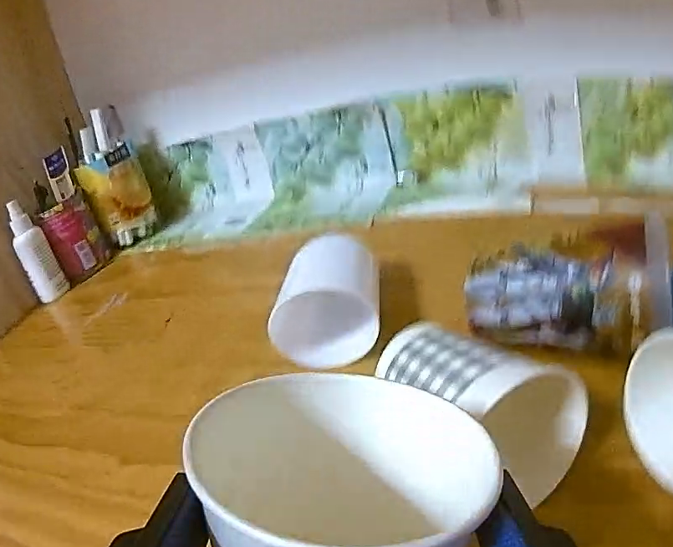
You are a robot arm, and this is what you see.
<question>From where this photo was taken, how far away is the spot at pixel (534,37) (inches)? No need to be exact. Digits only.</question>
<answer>18</answer>
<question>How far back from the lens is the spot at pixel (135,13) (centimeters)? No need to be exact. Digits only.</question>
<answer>56</answer>
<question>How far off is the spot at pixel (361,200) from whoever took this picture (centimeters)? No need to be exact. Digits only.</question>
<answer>56</answer>
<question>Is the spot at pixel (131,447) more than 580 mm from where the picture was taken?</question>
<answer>no</answer>
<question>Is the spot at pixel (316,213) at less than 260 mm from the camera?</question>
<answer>no</answer>
